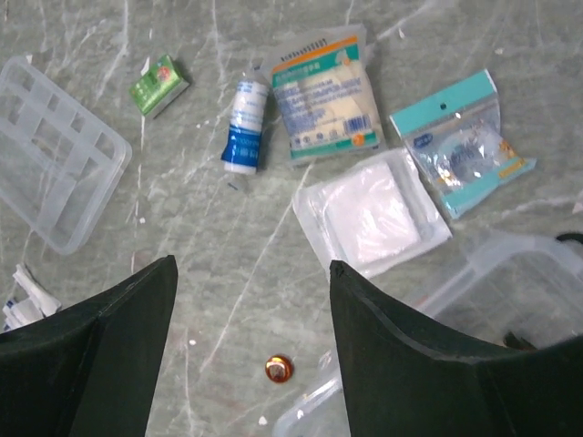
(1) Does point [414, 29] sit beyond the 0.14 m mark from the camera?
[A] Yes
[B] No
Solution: A
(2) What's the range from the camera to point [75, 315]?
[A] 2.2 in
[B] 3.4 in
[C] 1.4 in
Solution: B
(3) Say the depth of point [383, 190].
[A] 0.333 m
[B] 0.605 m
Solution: A
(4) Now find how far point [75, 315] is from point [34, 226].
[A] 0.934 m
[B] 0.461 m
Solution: B
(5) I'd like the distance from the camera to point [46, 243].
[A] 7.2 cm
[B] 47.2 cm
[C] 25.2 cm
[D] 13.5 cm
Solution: B
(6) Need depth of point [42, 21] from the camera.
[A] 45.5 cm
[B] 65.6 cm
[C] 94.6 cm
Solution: A
